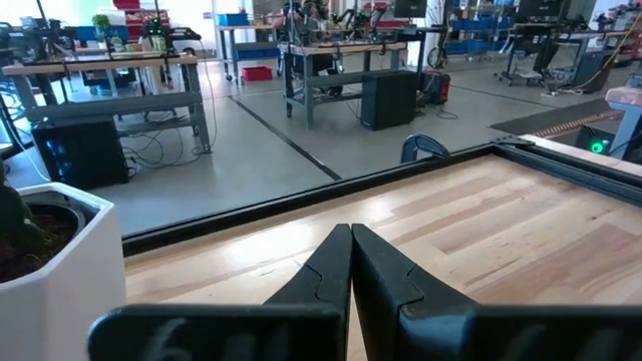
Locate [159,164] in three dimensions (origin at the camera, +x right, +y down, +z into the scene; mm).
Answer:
(-1372, -155, 2721)

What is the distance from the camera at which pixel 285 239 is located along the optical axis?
1.401 feet

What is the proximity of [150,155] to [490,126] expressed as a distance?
11.267ft

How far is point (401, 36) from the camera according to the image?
3711 mm

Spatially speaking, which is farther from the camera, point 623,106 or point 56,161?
point 56,161

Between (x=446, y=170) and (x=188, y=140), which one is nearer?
(x=446, y=170)

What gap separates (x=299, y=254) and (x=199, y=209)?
1841 millimetres

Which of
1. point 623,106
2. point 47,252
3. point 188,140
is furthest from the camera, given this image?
point 188,140

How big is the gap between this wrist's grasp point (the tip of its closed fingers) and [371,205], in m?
0.397

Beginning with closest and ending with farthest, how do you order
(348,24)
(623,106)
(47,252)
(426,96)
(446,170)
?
(47,252)
(446,170)
(623,106)
(348,24)
(426,96)

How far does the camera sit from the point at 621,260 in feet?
1.247

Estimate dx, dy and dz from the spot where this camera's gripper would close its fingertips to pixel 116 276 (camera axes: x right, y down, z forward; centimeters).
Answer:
(-16.3, 5.0, 12.8)

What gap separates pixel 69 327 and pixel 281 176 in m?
2.309

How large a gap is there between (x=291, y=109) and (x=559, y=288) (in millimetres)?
3924

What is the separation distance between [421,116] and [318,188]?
371.6 cm

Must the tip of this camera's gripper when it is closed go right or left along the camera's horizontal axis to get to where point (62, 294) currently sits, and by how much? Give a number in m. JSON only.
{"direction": "left", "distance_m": 0.160}

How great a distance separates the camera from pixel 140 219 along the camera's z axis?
1982 mm

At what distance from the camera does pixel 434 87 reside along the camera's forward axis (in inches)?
165.02

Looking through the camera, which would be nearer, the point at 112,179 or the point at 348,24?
the point at 112,179

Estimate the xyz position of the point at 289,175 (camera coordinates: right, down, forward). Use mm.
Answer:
(-260, -57, 2512)

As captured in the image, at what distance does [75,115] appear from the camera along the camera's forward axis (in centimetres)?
228.3

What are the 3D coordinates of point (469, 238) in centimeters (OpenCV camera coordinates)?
(19.1, 7.1, 42.2)

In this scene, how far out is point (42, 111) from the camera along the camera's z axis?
2.161 m

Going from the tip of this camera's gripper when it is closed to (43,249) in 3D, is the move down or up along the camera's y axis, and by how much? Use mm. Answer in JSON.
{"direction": "down", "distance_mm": 24}

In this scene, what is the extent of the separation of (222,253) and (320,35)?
3356mm

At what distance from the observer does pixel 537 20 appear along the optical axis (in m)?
4.426

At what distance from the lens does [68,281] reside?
18.8 centimetres
